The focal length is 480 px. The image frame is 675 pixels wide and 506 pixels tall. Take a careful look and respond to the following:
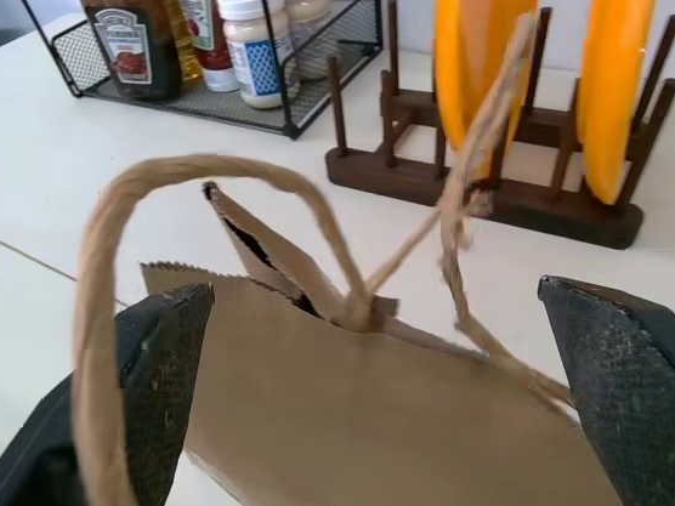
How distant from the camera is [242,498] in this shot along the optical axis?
202mm

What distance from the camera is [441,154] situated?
0.319 metres

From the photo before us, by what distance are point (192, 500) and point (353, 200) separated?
22.0 cm

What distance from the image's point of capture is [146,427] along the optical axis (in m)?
0.067

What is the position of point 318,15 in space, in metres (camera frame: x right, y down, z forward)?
(-0.017, -0.220, 0.440)

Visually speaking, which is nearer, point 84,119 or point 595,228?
point 595,228

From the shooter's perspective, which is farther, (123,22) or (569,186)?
(123,22)

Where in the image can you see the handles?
[234, 165]

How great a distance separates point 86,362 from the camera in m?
0.063

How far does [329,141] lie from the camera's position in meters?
0.412

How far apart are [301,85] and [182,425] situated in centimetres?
44.2

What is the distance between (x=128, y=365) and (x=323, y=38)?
17.66 inches

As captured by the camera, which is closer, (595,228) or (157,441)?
(157,441)

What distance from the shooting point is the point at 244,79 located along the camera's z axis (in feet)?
1.441

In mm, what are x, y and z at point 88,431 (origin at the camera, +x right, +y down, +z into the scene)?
(-31, 22, 59)

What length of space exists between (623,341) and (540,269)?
225 mm

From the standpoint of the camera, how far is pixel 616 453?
0.077 metres

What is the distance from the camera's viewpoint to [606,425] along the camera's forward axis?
8.0cm
